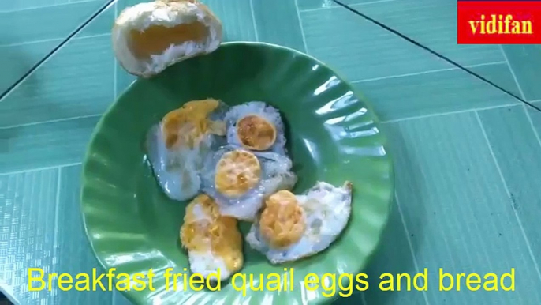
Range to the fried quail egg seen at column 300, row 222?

Estimated at 49.5 centimetres.

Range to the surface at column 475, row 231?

Estimated at 53.3 centimetres.

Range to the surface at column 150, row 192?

Estimated at 52.4 centimetres.

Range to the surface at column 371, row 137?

Estimated at 52.2 centimetres.

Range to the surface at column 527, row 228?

Estimated at 53.4 centimetres.

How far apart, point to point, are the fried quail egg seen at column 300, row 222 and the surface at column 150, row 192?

Roughly 9.4 centimetres in a straight line.

